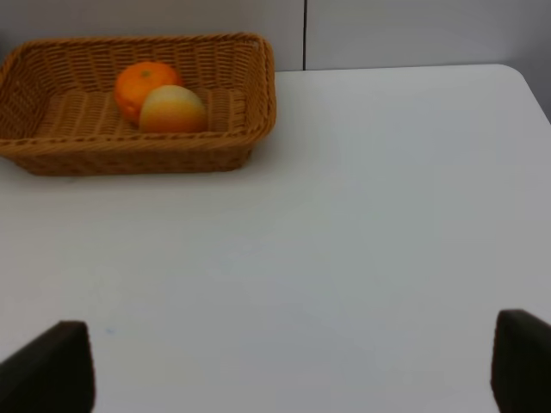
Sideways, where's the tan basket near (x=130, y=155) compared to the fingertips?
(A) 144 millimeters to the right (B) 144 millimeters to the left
(B)
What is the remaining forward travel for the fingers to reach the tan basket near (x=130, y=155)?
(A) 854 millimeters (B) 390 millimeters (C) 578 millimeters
(B)
